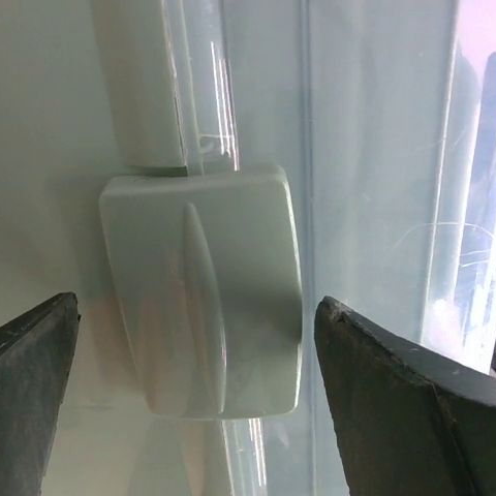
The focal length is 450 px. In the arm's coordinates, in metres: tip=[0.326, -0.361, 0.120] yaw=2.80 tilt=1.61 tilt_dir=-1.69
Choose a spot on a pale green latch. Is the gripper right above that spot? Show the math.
Pale green latch: pixel (202, 300)
Going straight down, the gripper lands at: (106, 317)
Error right in the image ≈ -0.012 m (measured in the arm's xy plane; from this camera angle, the point appears right of the landing spot)
Error up in the image ≈ -0.010 m (measured in the arm's xy plane; from this camera angle, the point appears above the landing spot)
Image right, in the arm's axes = (cos(yaw), sin(yaw)) = (cos(2.80), sin(2.80)) = (-0.942, 0.335)
Image up, in the arm's axes = (-sin(yaw), cos(yaw)) = (-0.335, -0.942)
Move = error right * image right + error up * image up = -0.012 * (-0.942, 0.335) + (-0.010) * (-0.335, -0.942) = (0.015, 0.005) m
New position = tip + move = (0.326, -0.361) + (0.015, 0.005) = (0.341, -0.356) m
Length of the move = sqrt(0.015^2 + 0.005^2) = 0.016 m
Lined up (within 0.02 m)? 0.016 < 0.02, so yes
